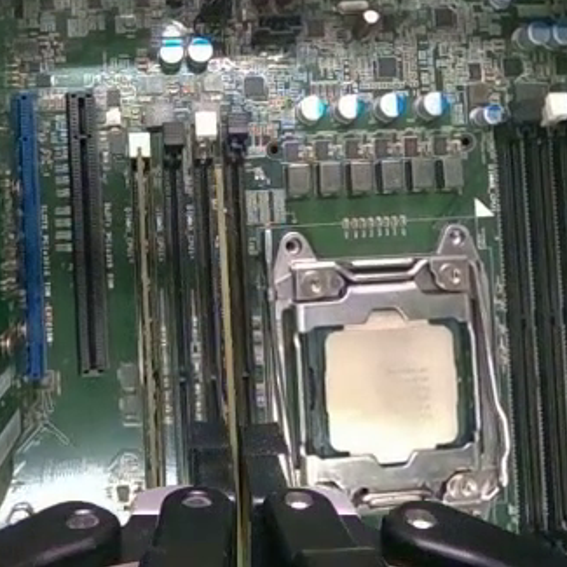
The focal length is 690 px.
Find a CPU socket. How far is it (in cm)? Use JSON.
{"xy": [381, 358], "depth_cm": 22.3}
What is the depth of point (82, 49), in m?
0.23
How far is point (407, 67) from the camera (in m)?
0.24
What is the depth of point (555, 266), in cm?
23.2
